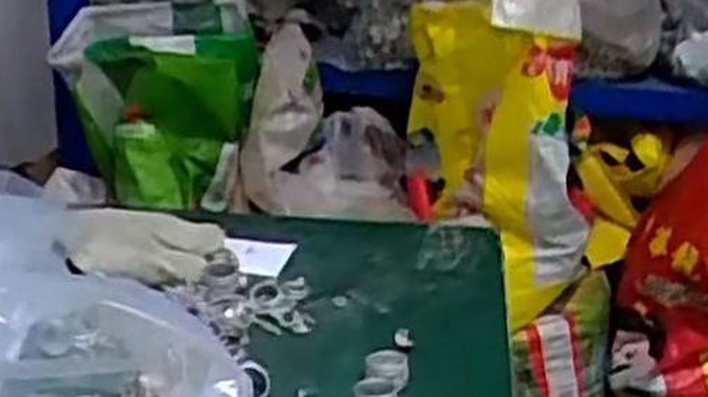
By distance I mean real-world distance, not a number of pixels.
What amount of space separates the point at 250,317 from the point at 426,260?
16.6cm

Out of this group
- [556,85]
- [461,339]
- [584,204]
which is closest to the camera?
[461,339]

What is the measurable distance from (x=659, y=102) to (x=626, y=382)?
490 millimetres

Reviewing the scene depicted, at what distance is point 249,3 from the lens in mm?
1979

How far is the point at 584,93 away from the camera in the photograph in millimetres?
1818

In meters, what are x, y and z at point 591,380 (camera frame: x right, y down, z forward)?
(0.405, 0.311, 1.794)

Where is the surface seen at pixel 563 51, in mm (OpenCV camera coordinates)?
(332, -233, 1682)

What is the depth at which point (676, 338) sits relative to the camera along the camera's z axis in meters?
1.768

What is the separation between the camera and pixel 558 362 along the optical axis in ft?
5.824

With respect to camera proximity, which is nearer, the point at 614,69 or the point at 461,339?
the point at 461,339

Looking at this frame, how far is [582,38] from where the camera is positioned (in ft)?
5.755

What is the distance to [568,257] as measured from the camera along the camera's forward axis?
176.1 cm

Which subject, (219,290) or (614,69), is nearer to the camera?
(219,290)

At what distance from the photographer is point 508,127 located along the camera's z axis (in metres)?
1.658

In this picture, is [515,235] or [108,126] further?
[108,126]

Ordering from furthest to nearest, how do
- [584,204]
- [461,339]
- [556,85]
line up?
[584,204] → [556,85] → [461,339]

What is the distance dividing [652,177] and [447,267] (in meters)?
1.163

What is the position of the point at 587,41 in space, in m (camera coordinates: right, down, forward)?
(0.389, -0.262, 1.767)

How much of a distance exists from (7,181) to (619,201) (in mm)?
1347

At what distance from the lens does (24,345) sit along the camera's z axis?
0.540 metres

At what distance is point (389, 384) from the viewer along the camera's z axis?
677 mm

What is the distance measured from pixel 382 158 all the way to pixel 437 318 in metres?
1.195

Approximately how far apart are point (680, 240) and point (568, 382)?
303mm
